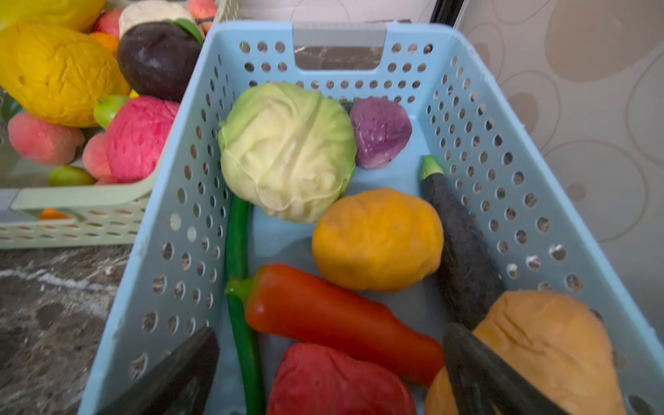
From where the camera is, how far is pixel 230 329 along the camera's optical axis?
0.526ft

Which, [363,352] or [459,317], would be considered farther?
[459,317]

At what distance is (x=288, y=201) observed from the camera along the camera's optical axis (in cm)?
14.4

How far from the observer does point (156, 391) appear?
2.51 inches

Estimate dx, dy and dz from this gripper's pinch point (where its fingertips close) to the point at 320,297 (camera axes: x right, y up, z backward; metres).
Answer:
(-0.006, -0.001, -0.043)

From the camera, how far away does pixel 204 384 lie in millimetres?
85

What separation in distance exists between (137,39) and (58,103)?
7.8 cm

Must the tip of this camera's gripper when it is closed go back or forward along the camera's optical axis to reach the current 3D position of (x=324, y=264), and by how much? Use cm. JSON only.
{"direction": "forward", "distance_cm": 4.7}

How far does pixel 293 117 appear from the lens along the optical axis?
5.46 inches

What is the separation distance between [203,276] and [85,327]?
100 mm

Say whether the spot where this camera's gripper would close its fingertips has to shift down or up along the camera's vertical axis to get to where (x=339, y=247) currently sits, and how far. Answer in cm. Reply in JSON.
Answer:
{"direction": "up", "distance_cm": 2.8}

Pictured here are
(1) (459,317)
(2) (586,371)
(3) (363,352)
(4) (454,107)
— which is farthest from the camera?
(4) (454,107)

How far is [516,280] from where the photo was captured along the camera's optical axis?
0.145 m

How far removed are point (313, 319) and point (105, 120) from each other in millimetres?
211

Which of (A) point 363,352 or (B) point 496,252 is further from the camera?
(B) point 496,252

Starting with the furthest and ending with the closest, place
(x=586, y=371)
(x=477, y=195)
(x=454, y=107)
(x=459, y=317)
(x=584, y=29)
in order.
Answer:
(x=584, y=29) > (x=454, y=107) > (x=477, y=195) > (x=459, y=317) > (x=586, y=371)

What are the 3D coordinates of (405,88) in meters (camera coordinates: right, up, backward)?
(0.074, 0.109, -0.232)

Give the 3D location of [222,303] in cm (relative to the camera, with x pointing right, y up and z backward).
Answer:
(-7.7, -6.5, -16.4)

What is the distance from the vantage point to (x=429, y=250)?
0.462 ft

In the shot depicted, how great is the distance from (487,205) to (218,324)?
0.205 meters

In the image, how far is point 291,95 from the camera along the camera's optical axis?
0.482 ft

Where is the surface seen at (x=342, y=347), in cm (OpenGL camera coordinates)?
(0.6, -7.6, -13.2)

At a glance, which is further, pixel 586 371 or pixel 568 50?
pixel 568 50

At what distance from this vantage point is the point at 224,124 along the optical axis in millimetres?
151

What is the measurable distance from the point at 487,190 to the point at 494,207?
0.51 inches

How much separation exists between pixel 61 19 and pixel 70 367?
0.276 metres

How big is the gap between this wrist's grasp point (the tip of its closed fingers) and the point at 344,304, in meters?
0.046
